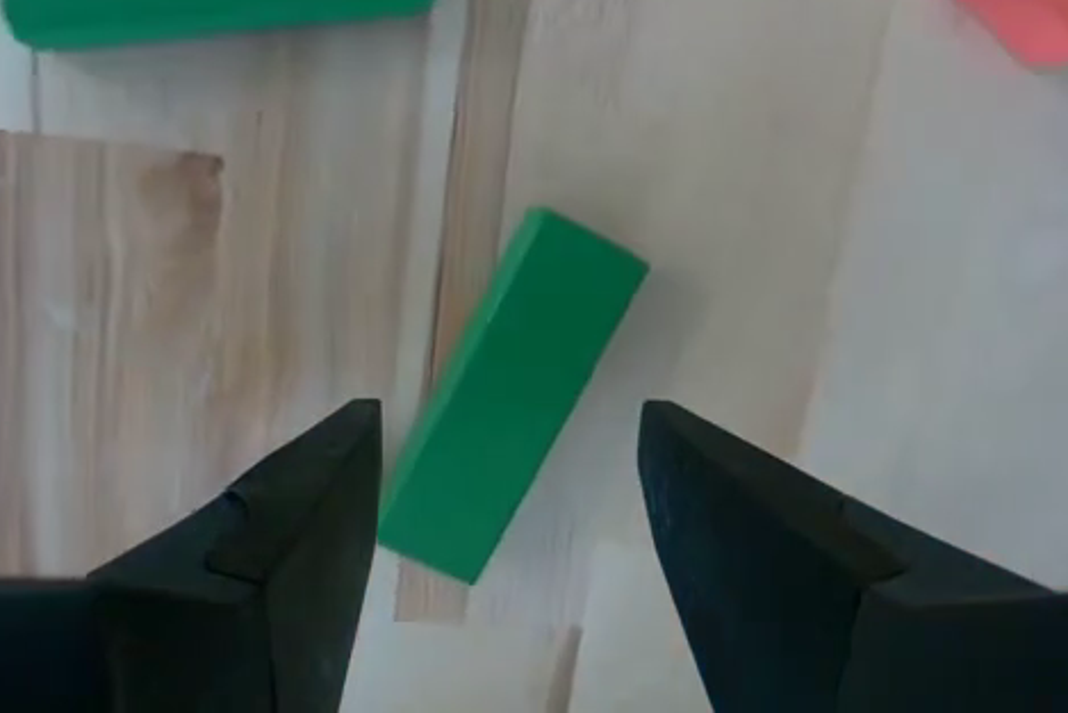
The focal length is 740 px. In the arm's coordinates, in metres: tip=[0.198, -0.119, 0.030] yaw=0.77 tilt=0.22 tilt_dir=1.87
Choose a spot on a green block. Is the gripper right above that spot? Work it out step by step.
Green block: pixel (570, 276)
Spot straight below the gripper: (489, 377)
Error right in the picture ~ 0.015 m
Error up in the picture ~ 0.020 m
Picture right, in the arm's axes = (cos(yaw), sin(yaw)) = (cos(0.77), sin(0.77)) = (0.718, 0.696)
Picture up, in the arm's axes = (-sin(yaw), cos(yaw)) = (-0.696, 0.718)
Move = error right * picture right + error up * picture up = 0.015 * (0.718, 0.696) + 0.020 * (-0.696, 0.718) = (-0.003, 0.025) m
New position = tip + move = (0.198, -0.119) + (-0.003, 0.025) = (0.195, -0.094) m
Length of the move = sqrt((-0.003)**2 + 0.025**2) = 0.025 m
Lined up (within 0.02 m)? 0.025 >= 0.02, so no
